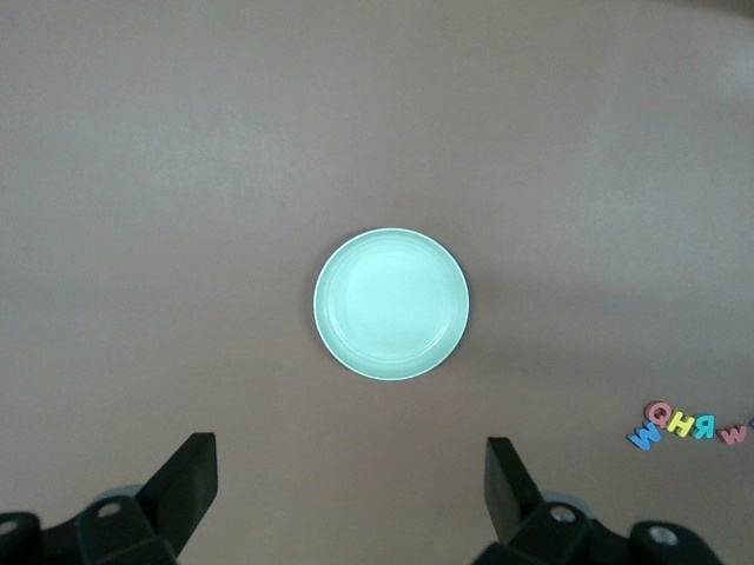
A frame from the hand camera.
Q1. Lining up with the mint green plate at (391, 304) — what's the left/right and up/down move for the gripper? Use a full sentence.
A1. In the plane perpendicular to the gripper's axis, the tool must move to align with the mint green plate by 2.4 cm right and 0.1 cm up.

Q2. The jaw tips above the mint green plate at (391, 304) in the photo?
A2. No.

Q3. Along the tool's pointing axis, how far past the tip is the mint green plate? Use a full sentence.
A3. The approach depth from the fingertips to the mint green plate is about 44.8 cm.

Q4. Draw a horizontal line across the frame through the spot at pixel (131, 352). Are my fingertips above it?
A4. No.

